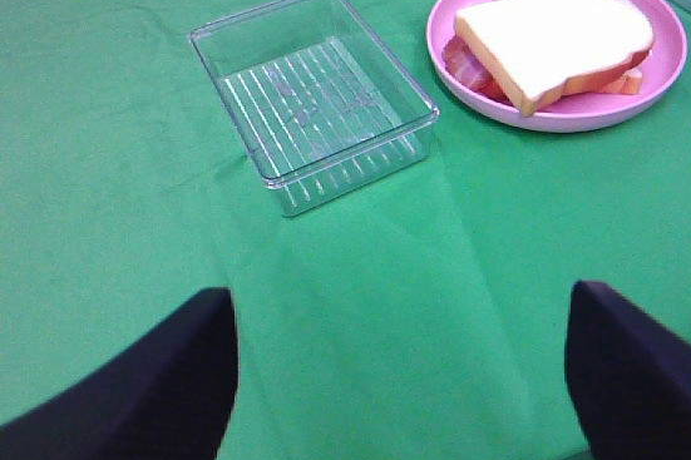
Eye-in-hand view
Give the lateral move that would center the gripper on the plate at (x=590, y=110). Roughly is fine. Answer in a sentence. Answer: Measured left/right from the fingertips, the plate sits 155 mm right.
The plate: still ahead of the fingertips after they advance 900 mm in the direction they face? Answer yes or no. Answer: No.
